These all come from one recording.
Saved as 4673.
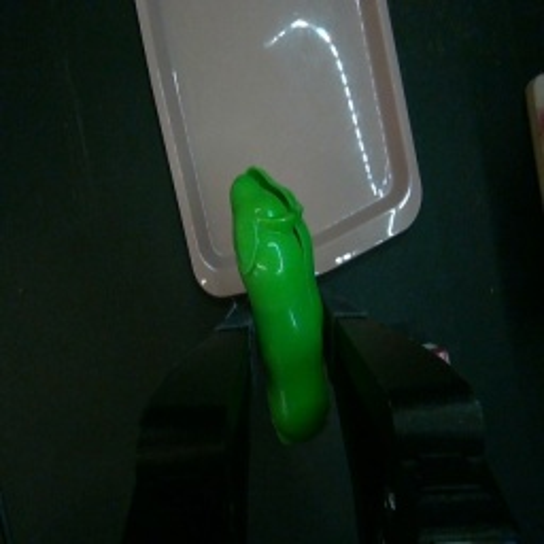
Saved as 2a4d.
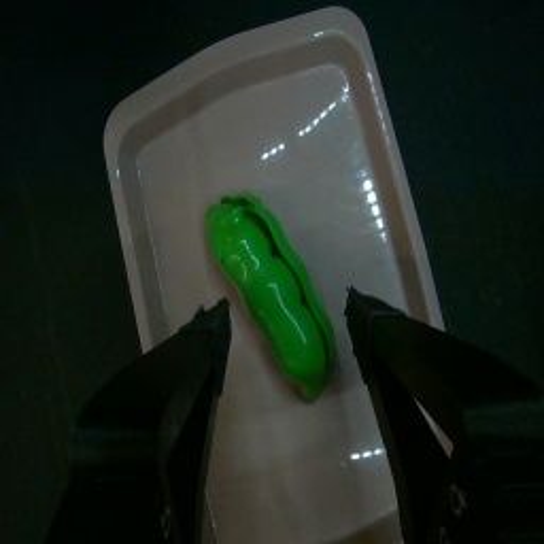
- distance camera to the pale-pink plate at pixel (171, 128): 7 inches
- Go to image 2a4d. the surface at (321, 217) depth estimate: 7 inches
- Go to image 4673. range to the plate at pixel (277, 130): 8 inches
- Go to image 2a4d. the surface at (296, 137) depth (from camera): 7 inches
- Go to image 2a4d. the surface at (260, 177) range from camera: 7 inches
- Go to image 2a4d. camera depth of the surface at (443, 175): 7 inches
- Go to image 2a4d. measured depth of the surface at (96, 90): 8 inches
